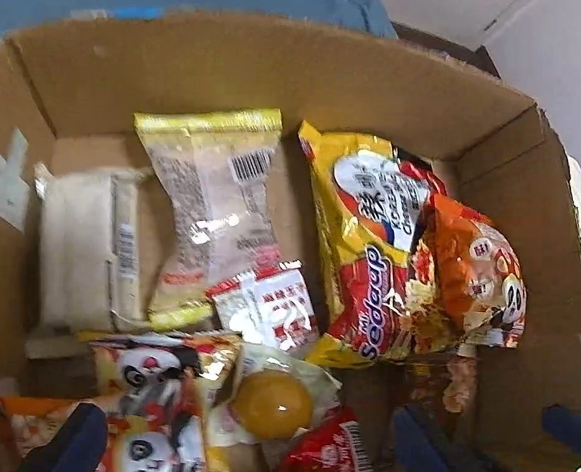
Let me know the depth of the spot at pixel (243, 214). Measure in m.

0.20m

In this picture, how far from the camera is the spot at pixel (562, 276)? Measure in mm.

198mm

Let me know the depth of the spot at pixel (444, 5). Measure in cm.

160cm

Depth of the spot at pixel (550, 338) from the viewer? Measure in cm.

20cm

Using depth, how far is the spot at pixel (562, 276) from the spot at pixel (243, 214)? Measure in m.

0.20m

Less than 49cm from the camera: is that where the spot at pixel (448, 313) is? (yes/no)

yes

